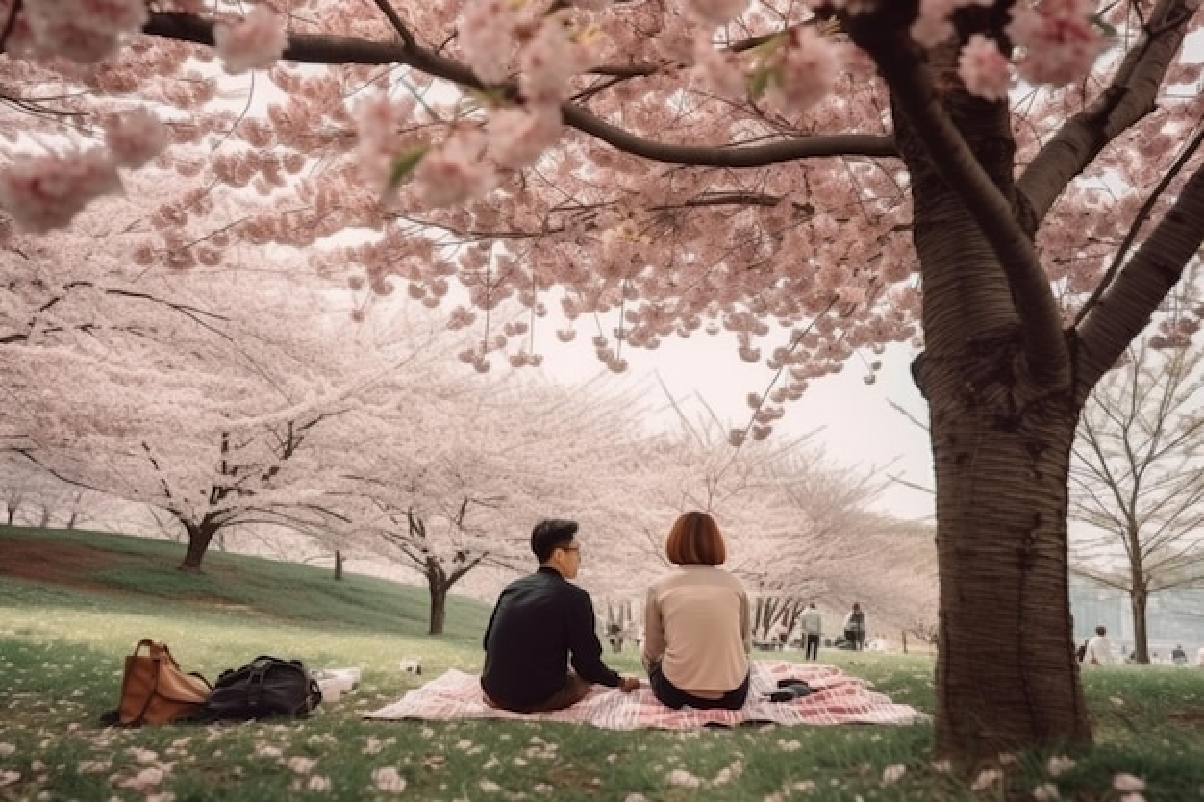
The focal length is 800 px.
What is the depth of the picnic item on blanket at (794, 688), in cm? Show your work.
Endpoints: (768, 696), (809, 683)
Physical span ~ 32.4 cm
Span in the image = sqrt((809 - 768)**2 + (696 - 683)**2) = 43 px
Depth = focal length * physical span / span in the image = 800 * 32.4 / 43 = 602.8 cm
